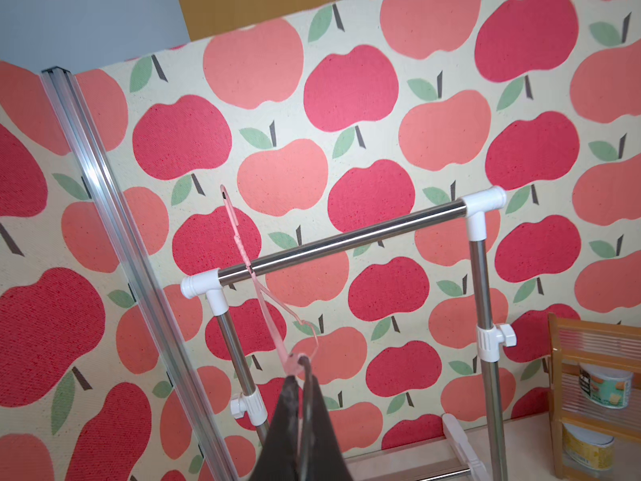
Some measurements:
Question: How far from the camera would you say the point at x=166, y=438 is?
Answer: 518 millimeters.

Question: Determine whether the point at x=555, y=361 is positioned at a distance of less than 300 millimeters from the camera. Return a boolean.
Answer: False

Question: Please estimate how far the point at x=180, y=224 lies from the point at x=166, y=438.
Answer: 399 millimeters.

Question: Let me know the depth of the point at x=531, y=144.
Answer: 586 millimeters.

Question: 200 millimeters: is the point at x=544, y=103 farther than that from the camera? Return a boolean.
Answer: True

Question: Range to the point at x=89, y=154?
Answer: 452 millimeters.

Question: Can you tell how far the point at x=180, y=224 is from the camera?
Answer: 536 millimeters.

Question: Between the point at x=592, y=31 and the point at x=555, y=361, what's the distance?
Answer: 576 millimeters.

